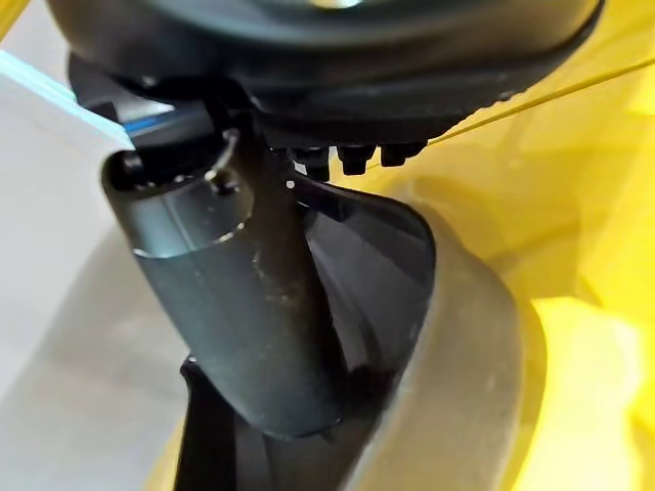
[request] Which lies at the greater depth: the spot at pixel 581,79 or the spot at pixel 235,342?
[reply] I think the spot at pixel 581,79.
[request] Which is farther away in this picture, the spot at pixel 460,260 or the spot at pixel 375,443?
[reply] The spot at pixel 460,260 is the farther one.
[request] camera to the spot at pixel 264,143 distance pls
I need it in millimeters.
[reply] 62 mm.
[request] Depth reading at the spot at pixel 155,93 (millimeters)?
[reply] About 52 mm.
